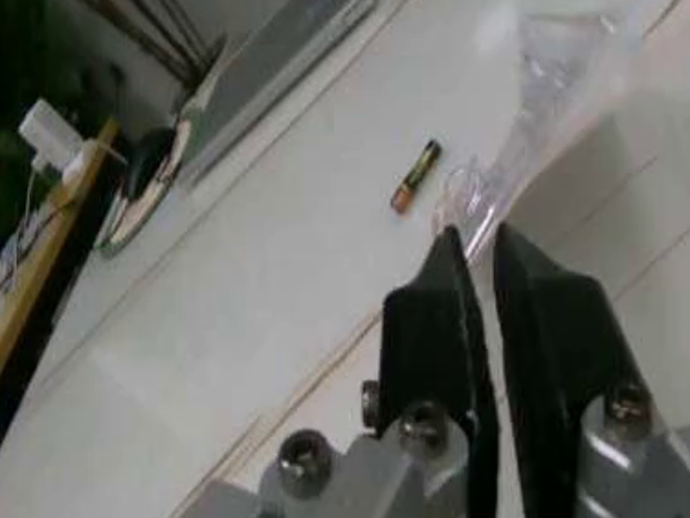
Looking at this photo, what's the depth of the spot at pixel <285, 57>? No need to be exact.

27 in.

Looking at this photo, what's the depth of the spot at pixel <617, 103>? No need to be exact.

11 in.

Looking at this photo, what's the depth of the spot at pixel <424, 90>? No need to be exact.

18 in.

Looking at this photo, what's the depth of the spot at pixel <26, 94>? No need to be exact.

99 in.

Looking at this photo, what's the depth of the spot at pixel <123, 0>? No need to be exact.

98 in.

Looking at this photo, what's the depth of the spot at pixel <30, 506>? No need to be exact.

25 in.

